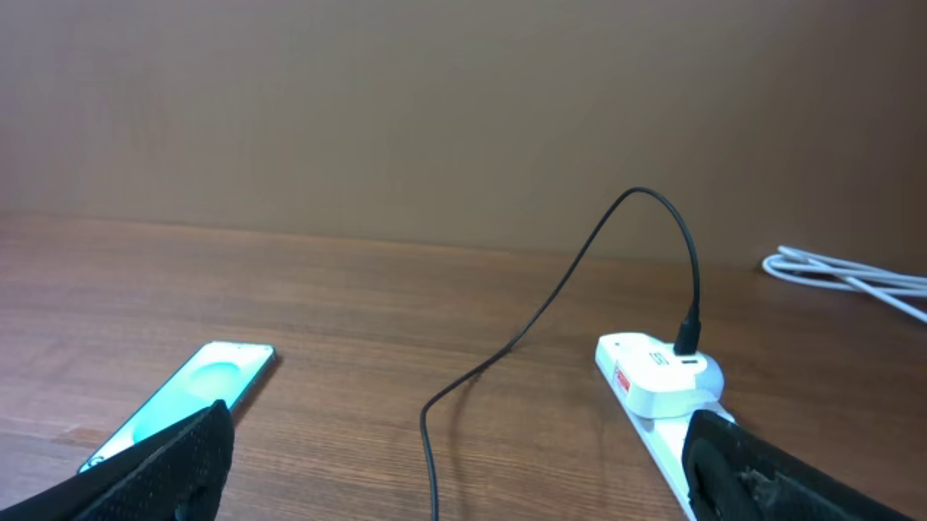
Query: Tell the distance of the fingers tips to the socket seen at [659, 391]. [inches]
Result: Looks like 10.1 inches.
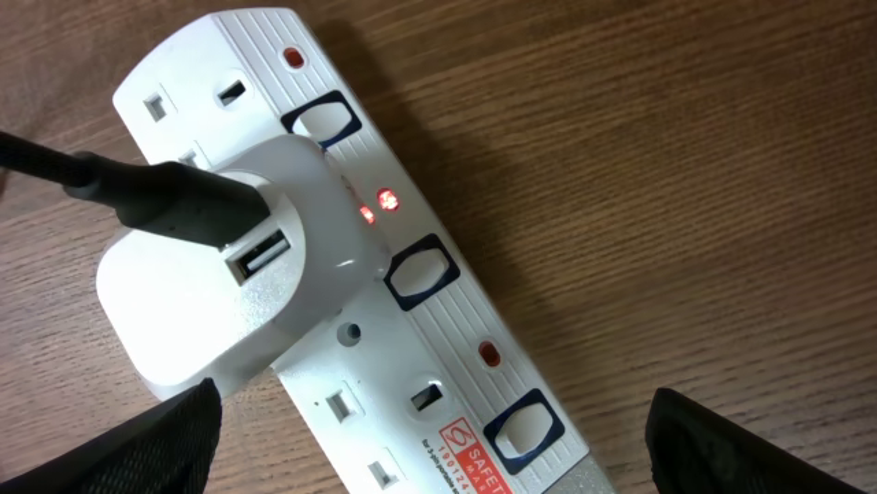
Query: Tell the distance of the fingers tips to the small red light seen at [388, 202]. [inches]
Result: Looks like 2.5 inches.
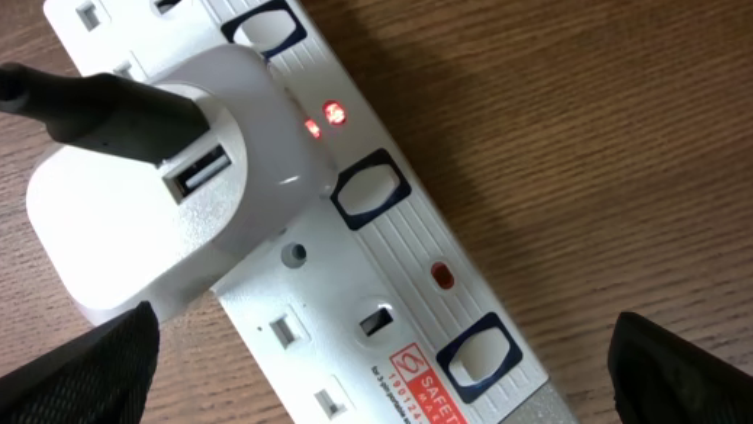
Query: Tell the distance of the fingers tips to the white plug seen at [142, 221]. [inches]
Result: Looks like 2.2 inches.
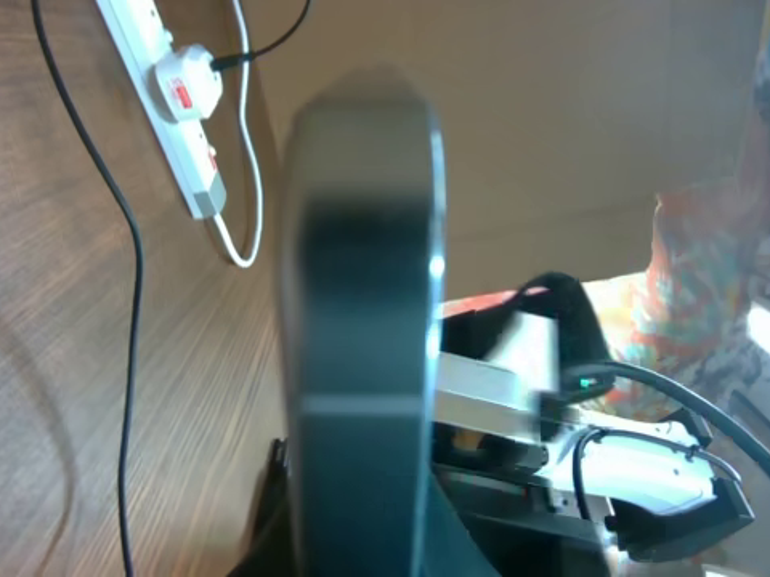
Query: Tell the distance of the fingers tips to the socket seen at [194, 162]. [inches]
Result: Looks like 16.6 inches.
